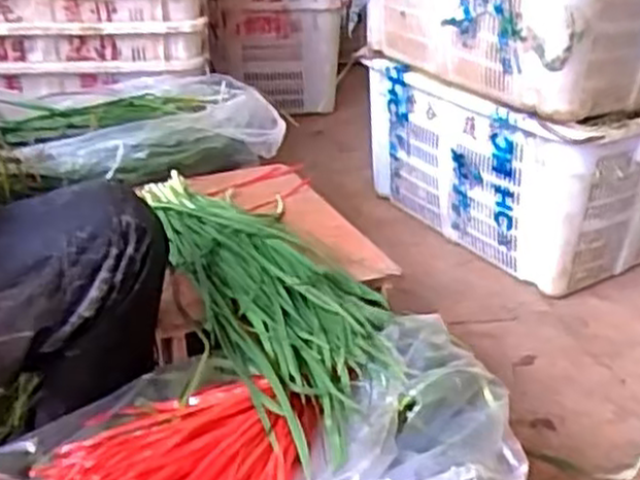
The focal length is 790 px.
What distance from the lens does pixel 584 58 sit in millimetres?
1243

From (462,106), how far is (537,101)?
193mm

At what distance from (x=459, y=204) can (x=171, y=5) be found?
689 millimetres

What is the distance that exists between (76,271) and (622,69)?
3.152 feet

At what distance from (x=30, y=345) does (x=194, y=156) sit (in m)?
0.57

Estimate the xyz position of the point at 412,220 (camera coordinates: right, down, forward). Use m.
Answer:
(0.208, -0.043, 1.765)

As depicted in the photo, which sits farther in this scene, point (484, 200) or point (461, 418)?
point (484, 200)

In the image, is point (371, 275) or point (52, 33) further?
point (52, 33)

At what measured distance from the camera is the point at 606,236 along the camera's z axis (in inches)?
58.21

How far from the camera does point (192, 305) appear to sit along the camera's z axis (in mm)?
964

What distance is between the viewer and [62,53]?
158.9 centimetres

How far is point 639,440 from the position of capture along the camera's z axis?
120.5 centimetres

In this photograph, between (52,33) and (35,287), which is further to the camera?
(52,33)

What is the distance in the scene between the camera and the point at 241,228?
1.08m

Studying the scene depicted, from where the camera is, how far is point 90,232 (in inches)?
31.45

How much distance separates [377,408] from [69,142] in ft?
2.34

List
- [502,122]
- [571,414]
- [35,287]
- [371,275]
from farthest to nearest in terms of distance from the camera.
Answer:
1. [502,122]
2. [571,414]
3. [371,275]
4. [35,287]

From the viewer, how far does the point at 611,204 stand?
143.0 cm

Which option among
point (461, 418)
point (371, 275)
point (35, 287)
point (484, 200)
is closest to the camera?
point (35, 287)

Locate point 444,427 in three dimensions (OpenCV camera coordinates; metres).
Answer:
(0.136, 0.205, 0.864)

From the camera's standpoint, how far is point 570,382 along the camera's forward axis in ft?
4.34

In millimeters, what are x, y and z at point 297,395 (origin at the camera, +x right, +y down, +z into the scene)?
(-24, 168, 865)

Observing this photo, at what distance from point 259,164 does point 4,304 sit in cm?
67.3
